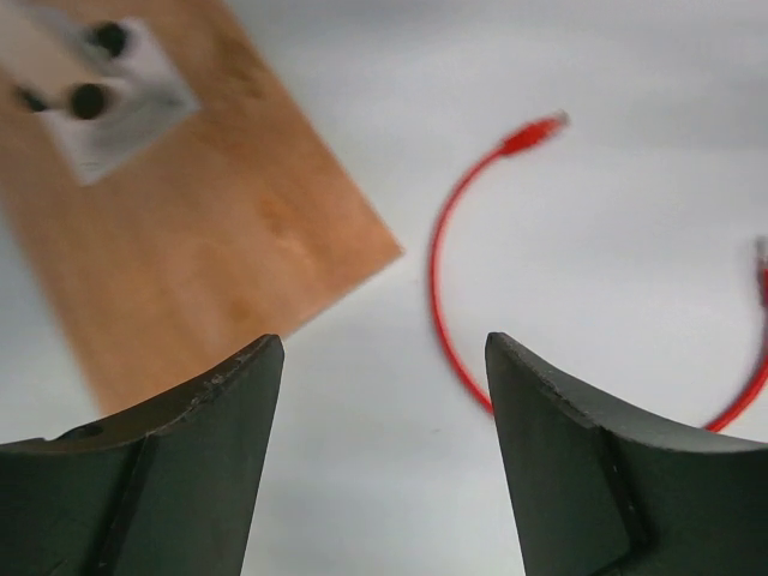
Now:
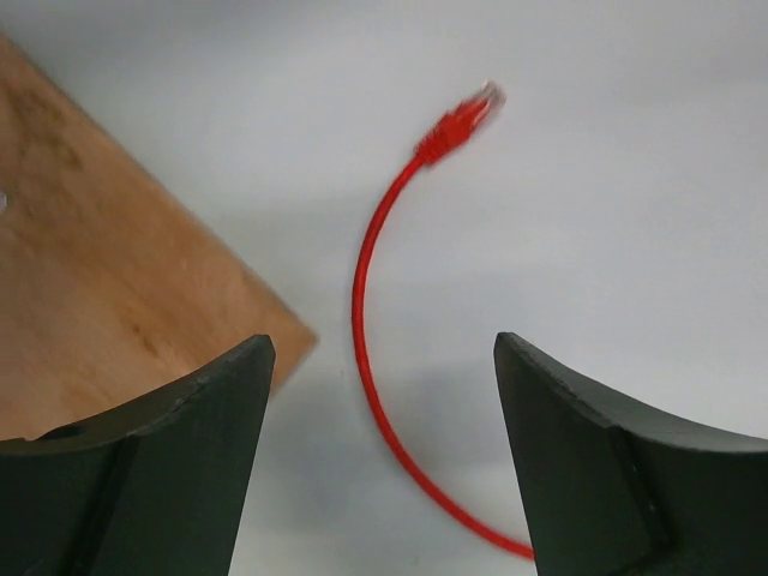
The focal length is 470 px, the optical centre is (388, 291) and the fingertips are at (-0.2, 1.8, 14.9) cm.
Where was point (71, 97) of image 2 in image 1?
[264, 54]
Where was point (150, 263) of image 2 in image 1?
[294, 173]
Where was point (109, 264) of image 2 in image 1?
[264, 167]
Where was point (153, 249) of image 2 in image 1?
[298, 164]
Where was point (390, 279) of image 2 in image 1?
[465, 231]
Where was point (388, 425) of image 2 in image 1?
[443, 330]
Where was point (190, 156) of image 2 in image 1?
[337, 111]
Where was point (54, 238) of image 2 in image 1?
[226, 141]
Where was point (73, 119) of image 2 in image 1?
[264, 68]
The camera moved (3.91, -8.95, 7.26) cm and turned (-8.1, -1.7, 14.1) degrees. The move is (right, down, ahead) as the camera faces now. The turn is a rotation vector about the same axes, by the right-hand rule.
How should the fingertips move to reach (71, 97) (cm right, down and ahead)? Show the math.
In image 1: (264, 54)
Lens distortion: small
Corrected for the turn = (264, 54) rotated by (8.1, 1.7, -14.1) degrees = (203, 7)
Disparity in x = 203 − 71 = 132 px
Pixels from centre = 203 − 388 = -185 px
Depth = (focal length × move right − pixels from centre × move ahead) ÷ disparity = (470 × 3.91 − (-185) × 7.26) ÷ 132 = (1837.7 − (-1343.1)) ÷ 132 = 3180.8 ÷ 132 = 24.1 cm
Right of the camera ≈ -16.5 cm
Down from the camera ≈ -10.1 cm
From the fingertips = (right, down, depth) − fingertips = (-16.5, -10.1, 24.1) − (-0.2, 1.8, 14.9) = (-16.3, -11.9, 9.2) cm
Would closing now pinch that exact spot? no
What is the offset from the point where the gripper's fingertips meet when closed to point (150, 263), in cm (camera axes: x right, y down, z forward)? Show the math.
In image 1: (294, 173)
Lens distortion: small
Corrected for the turn = (294, 173) rotated by (8.1, 1.7, -14.1) degrees = (269, 127)
Disparity in y = 127 − 263 = -136 px
Pixels from centre = 127 − 291 = -164 px
Depth = (focal length × move down − pixels from centre × move ahead) ÷ disparity = (470 × (-8.95) − (-164) × 7.26) ÷ (-136) = (-4206.5 − (-1190.64)) ÷ (-136) = -3015.86 ÷ (-136) = 22.2 cm
Right of the camera = (x − centre x) × depth ÷ focal length = (150 − 388) × 22.2 ÷ 470 = -11.2 cm
Down from the camera = (y − centre y) × depth ÷ focal length = (263 − 291) × 22.2 ÷ 470 = -1.3 cm
From the fingertips = (right, down, depth) − fingertips = (-11.2, -1.3, 22.2) − (-0.2, 1.8, 14.9) = (-11.0, -3.1, 7.3) cm
Would closing now pinch that exact spot? no
